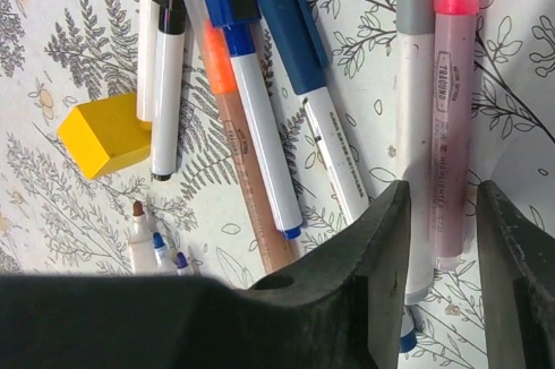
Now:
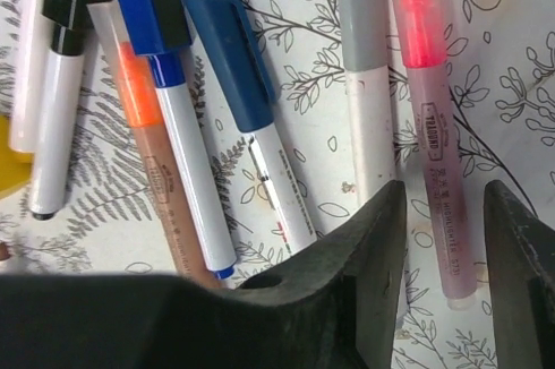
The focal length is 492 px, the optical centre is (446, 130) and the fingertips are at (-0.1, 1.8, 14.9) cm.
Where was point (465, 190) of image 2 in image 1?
[504, 155]
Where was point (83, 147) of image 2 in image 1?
[188, 118]
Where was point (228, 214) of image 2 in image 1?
[295, 178]
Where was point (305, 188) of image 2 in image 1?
[357, 153]
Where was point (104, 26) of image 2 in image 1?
[192, 4]
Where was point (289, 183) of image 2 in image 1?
[339, 145]
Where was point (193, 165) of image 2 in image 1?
[263, 130]
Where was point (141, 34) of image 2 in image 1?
[215, 7]
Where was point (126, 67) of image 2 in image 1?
[208, 40]
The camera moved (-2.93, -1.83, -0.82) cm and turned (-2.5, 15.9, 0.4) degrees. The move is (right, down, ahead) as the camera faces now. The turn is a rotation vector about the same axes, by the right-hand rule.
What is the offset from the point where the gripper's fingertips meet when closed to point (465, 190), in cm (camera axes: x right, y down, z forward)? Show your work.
In image 1: (504, 155)
Lens distortion: small
With the camera's turn undone = (504, 155) rotated by (2.5, -15.9, -0.4) degrees = (367, 134)
Parallax in x = 367 - 465 = -98 px
Pixels from centre = 367 - 446 = -79 px
Depth = (focal length × move right - pixels from centre × move ahead) / parallax = (492 × (-2.93) - (-79) × (-0.82)) / (-98) = (-1441.56 - 64.78) / (-98) = -1506.34 / (-98) = 15.4 cm
Right of the camera = (x - centre x) × depth / focal length = (465 - 446) × 15.4 / 492 = 0.6 cm
Down from the camera = (y - centre y) × depth / focal length = (190 - 130) × 15.4 / 492 = 1.9 cm
Offset = (right, down, depth) - fingertips = (0.6, 1.9, 15.4) - (-0.1, 1.8, 14.9) = (0.7, 0.1, 0.5) cm
Would closing now pinch that exact spot? yes
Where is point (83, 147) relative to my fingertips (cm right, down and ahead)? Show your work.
In image 1: (188, 118)
Lens distortion: small
With the camera's turn undone = (188, 118) rotated by (2.5, -15.9, -0.4) degrees = (-23, 94)
Parallax in x = -23 - 83 = -106 px
Pixels from centre = -23 - 446 = -469 px
Depth = (focal length × move right - pixels from centre × move ahead) / parallax = (492 × (-2.93) - (-469) × (-0.82)) / (-106) = (-1441.56 - 384.58) / (-106) = -1826.14 / (-106) = 17.2 cm
Right of the camera ≈ -12.9 cm
Down from the camera ≈ 0.6 cm
Offset = (right, down, depth) - fingertips = (-12.9, 0.6, 17.2) - (-0.1, 1.8, 14.9) = (-12.8, -1.2, 2.3) cm
Would closing now pinch that exact spot? no
